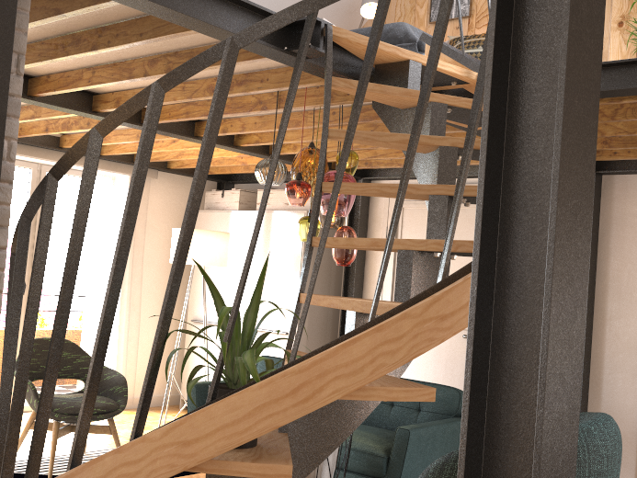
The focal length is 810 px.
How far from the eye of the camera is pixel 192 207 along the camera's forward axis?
234cm

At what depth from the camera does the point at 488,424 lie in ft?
4.26

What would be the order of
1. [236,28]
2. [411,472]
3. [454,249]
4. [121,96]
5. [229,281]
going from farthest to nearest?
[229,281] → [121,96] → [411,472] → [236,28] → [454,249]

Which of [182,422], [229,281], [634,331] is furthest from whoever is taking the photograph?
[229,281]

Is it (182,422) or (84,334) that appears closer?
(182,422)

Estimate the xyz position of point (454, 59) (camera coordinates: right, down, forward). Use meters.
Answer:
(0.70, -0.92, 4.15)

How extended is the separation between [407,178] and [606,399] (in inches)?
168

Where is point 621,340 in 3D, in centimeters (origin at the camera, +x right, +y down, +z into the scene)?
(223, 75, 590)

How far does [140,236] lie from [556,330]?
712 cm

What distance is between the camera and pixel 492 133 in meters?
1.29

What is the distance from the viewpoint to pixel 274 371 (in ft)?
7.45

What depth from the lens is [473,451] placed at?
4.19ft

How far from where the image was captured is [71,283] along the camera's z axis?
2.52 metres

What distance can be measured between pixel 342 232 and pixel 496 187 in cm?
335

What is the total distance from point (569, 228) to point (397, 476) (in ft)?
12.1

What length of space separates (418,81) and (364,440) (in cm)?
227

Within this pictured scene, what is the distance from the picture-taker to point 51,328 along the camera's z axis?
7622 mm

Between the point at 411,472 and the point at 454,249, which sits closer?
the point at 454,249

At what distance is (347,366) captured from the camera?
2.24m

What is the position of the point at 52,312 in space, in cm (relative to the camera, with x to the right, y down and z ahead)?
(-246, 69, 763)

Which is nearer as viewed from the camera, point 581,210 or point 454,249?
point 581,210

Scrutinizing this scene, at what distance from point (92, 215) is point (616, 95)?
5498 millimetres

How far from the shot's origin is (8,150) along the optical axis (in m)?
2.70
